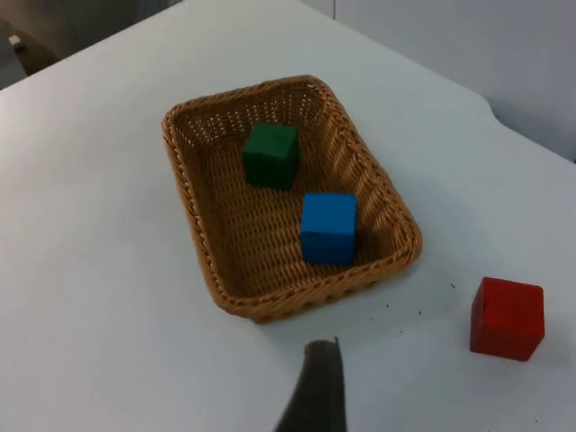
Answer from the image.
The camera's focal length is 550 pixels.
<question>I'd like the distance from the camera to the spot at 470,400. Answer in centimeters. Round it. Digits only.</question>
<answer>46</answer>
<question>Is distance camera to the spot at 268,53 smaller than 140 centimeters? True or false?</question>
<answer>True</answer>
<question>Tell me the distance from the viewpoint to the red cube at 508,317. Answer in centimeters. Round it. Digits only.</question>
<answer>45</answer>
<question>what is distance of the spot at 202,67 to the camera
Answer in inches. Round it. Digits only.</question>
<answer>30</answer>
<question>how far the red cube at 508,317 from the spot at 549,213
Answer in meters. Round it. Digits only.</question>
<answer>0.18</answer>
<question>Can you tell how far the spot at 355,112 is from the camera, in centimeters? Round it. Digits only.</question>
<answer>70</answer>
